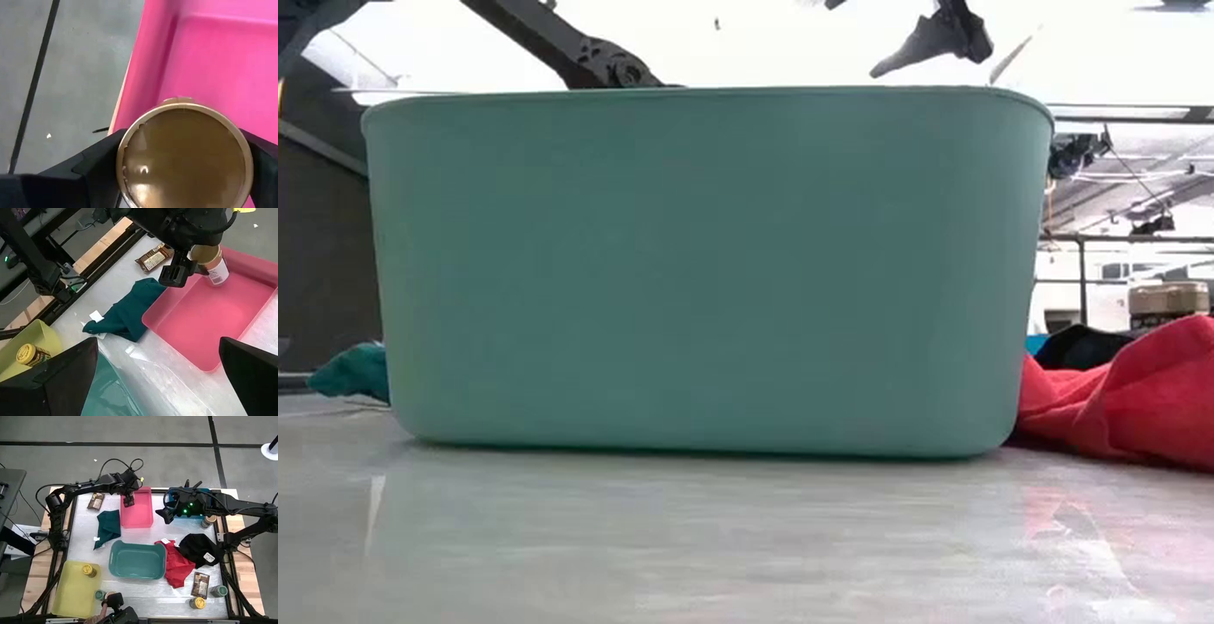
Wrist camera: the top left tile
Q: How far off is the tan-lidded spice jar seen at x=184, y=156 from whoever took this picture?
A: About 3.3 inches
